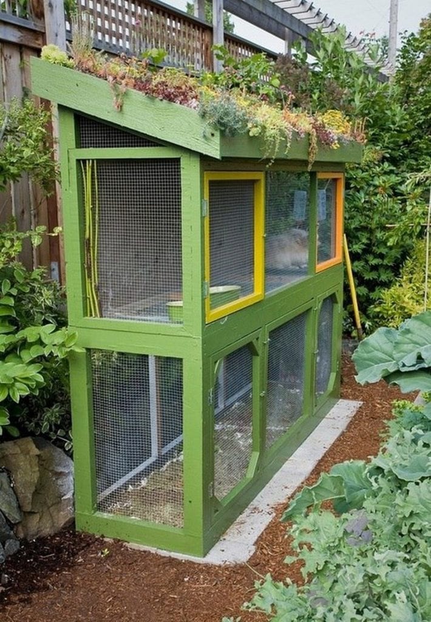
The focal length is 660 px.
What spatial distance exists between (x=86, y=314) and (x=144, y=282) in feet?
1.10

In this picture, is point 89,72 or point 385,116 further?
point 385,116

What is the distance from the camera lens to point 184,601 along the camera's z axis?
2.78m

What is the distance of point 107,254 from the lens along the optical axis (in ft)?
9.91

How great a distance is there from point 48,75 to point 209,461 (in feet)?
6.05

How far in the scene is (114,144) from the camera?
2896 mm

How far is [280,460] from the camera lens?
4062mm

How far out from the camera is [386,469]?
2.07 meters

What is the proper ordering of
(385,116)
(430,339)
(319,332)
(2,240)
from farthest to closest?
1. (385,116)
2. (319,332)
3. (2,240)
4. (430,339)

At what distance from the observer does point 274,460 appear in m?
3.95

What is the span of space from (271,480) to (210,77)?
2.35 metres

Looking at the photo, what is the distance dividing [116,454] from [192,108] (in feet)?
5.37

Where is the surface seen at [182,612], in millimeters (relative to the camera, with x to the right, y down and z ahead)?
(-136, 1236, 2713)

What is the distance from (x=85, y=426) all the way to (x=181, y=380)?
0.56 metres

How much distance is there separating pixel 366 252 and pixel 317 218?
2190mm

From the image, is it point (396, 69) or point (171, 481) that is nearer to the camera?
point (171, 481)

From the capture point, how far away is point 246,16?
616 centimetres

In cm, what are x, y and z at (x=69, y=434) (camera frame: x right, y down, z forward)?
(-76, 65, 346)

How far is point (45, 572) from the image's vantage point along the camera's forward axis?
2.95 metres

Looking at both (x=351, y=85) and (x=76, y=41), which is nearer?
(x=76, y=41)

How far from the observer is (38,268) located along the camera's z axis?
132 inches

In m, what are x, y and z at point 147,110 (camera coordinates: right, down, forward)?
(-0.28, -0.82, 2.69)

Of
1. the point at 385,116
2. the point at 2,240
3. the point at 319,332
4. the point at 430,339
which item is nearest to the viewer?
the point at 430,339
